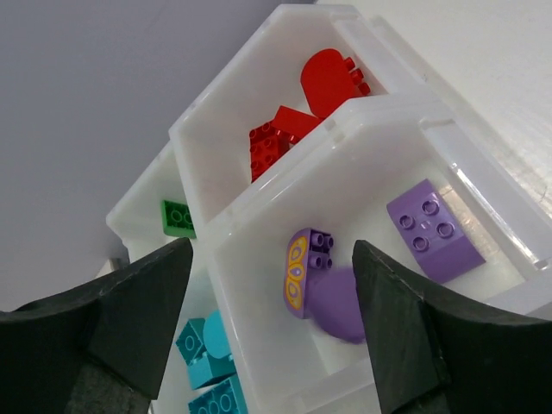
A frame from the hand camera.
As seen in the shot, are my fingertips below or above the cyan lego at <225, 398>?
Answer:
above
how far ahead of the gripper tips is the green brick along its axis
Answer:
135 mm
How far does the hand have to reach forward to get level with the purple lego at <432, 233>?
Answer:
34 mm
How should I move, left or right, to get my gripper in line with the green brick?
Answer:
left
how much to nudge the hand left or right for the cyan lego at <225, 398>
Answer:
42 mm left
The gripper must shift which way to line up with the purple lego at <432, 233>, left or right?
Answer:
right
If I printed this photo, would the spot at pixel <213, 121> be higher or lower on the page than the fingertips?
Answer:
higher
